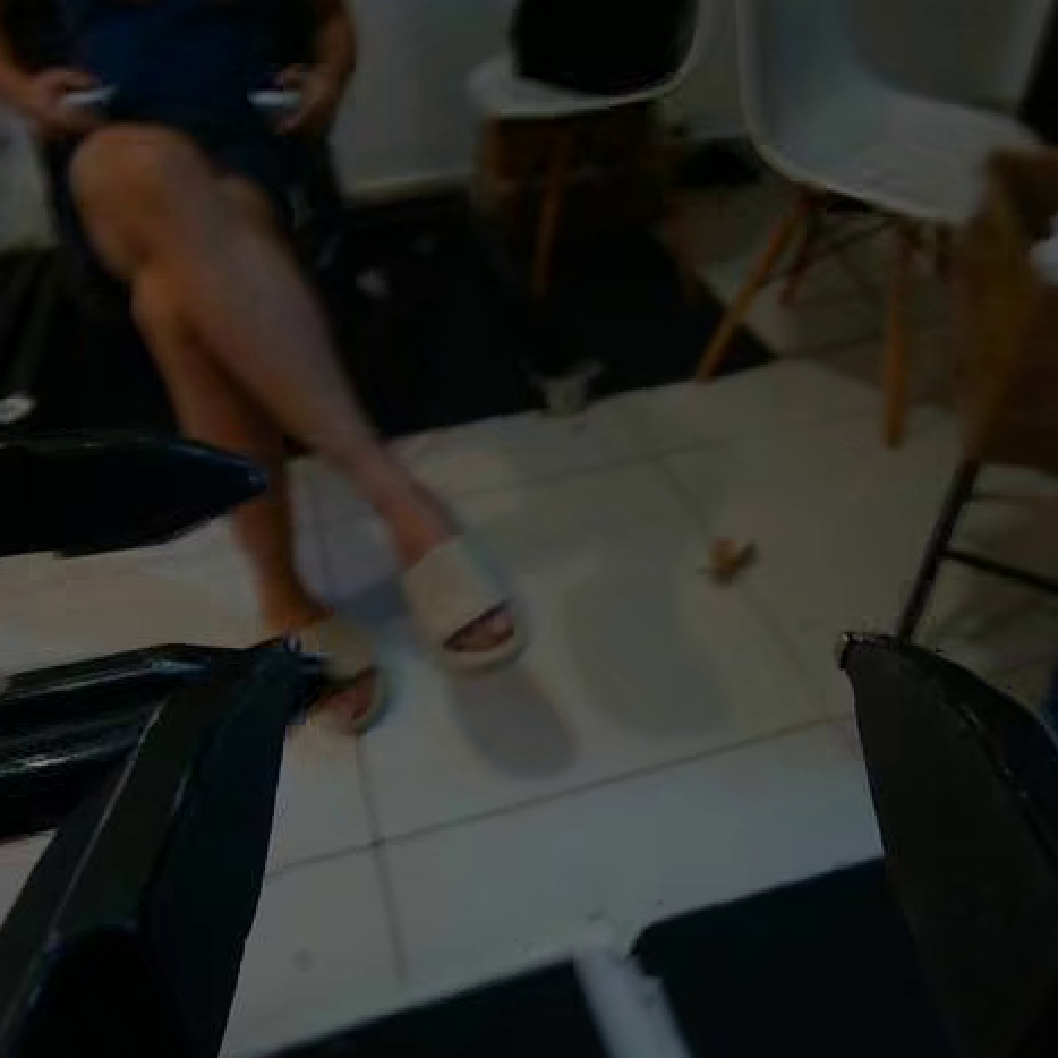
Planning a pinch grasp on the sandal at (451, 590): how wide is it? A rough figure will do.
approximately 9 cm
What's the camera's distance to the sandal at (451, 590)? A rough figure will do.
approximately 91 cm
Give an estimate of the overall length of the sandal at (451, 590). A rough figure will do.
approximately 13 cm
